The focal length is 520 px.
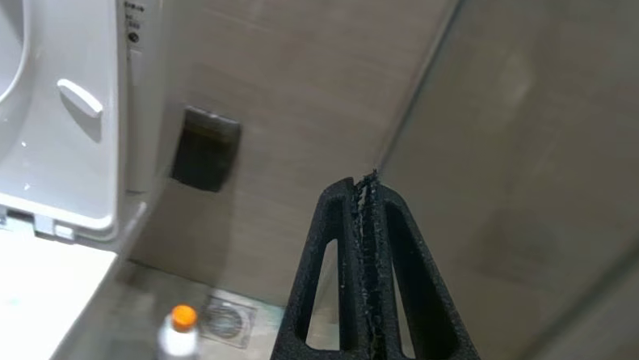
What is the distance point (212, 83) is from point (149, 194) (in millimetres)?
243

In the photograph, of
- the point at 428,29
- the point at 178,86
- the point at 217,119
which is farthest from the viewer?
the point at 217,119

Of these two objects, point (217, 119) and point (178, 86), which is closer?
point (178, 86)

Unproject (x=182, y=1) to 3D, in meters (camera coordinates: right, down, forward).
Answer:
(-0.134, -0.173, 0.517)

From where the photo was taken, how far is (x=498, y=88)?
719mm

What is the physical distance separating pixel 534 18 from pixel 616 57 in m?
0.124

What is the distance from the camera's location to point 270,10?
0.730 metres

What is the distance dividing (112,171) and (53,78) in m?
0.101

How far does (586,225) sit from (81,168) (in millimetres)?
744

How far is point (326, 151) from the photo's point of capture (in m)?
0.850

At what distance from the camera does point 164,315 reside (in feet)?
3.284

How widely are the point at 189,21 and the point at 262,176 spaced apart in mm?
374

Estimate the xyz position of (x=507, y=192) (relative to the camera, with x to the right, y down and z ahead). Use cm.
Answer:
(29.3, 2.1, 81.6)

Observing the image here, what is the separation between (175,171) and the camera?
33.83 inches

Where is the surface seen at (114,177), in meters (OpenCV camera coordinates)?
(-0.208, -0.002, 0.521)

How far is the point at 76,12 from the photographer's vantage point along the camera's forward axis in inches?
17.54

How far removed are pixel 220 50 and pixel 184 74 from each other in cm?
16.3

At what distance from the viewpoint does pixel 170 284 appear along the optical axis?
1.063 meters

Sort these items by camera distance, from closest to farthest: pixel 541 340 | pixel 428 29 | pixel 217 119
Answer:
pixel 428 29 → pixel 217 119 → pixel 541 340

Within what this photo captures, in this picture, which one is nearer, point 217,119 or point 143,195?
point 143,195

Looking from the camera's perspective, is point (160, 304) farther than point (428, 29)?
Yes

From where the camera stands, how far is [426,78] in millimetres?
714

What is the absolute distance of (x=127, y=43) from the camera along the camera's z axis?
18.90 inches
